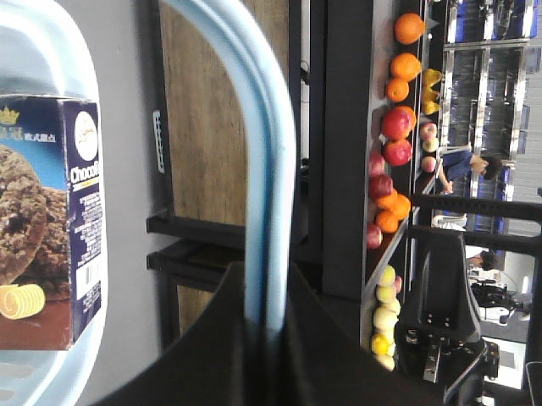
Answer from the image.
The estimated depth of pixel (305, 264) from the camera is 112.8 centimeters.
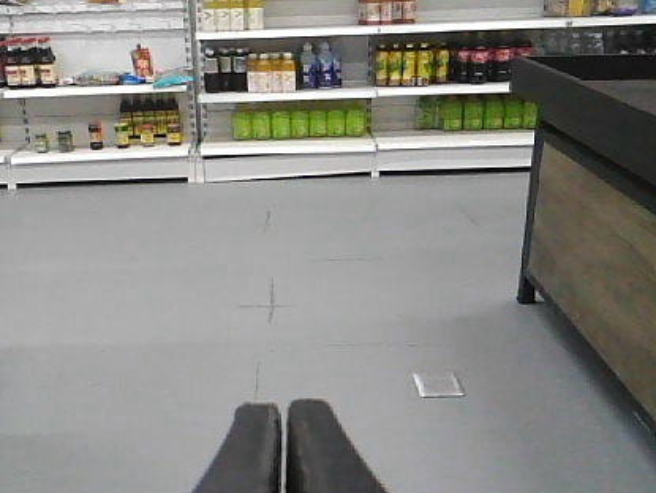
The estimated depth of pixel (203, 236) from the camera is 318.9 centimeters.
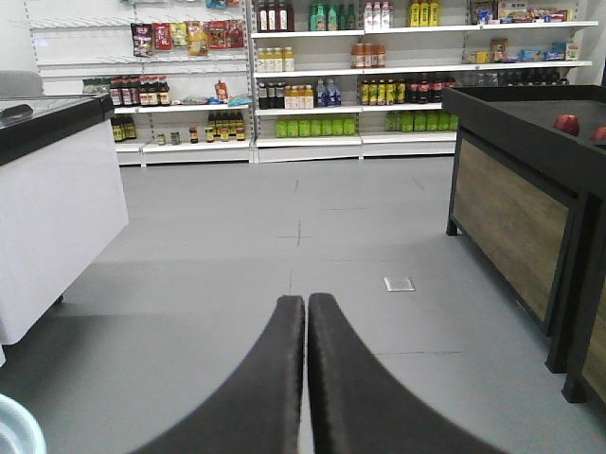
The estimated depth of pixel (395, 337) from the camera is 168.9 centimeters.
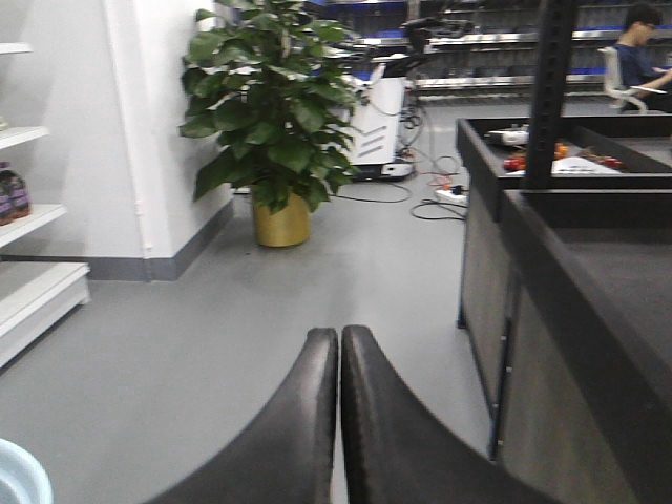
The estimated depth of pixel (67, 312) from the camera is 205.6 centimeters.
